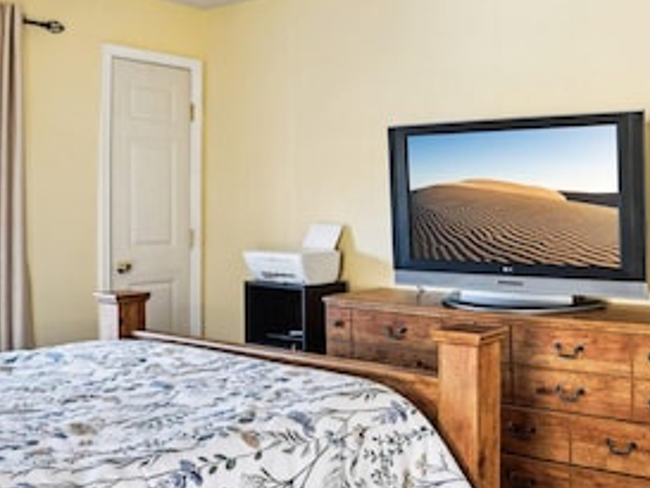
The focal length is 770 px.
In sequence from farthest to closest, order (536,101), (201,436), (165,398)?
1. (536,101)
2. (165,398)
3. (201,436)

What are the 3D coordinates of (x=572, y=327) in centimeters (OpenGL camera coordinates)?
(90, -30, -268)

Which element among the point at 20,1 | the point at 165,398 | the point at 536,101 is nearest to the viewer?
the point at 165,398

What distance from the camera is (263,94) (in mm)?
4555

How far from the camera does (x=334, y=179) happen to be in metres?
4.20

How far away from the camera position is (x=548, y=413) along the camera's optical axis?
275 cm

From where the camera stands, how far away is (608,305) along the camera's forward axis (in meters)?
2.98

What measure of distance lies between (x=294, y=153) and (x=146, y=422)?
2.65m

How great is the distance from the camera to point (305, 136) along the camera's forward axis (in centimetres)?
433

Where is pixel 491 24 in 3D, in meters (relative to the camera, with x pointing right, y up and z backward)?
(0.78, 1.01, -3.49)

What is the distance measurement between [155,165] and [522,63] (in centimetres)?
224

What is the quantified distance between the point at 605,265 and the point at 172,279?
270 centimetres

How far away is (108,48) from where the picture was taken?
437 cm

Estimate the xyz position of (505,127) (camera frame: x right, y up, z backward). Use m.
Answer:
(0.77, 0.49, -3.16)

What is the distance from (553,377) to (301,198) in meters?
2.03

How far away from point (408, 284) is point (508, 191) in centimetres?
78

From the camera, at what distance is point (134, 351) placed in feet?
9.11

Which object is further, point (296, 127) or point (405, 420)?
point (296, 127)

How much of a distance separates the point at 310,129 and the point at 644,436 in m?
2.49

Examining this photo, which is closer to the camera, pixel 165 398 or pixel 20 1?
pixel 165 398

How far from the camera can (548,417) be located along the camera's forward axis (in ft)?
9.01

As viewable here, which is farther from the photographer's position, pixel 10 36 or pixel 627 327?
pixel 10 36

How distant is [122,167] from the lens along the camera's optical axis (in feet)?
14.6
